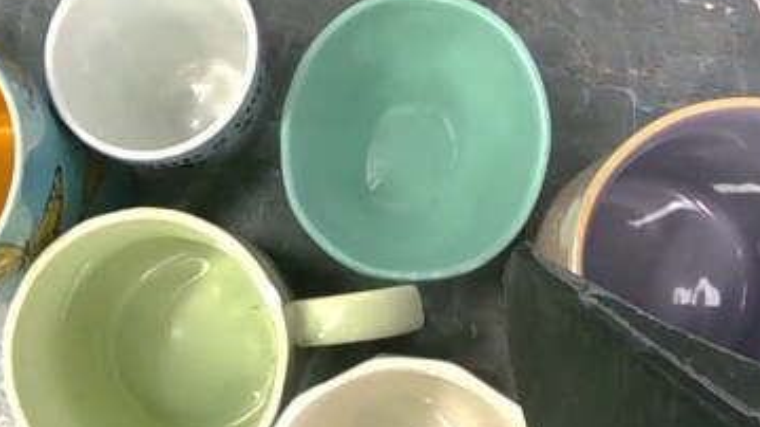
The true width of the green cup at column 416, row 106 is 9.0 centimetres.
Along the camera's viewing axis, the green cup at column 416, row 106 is 34.9 centimetres out.
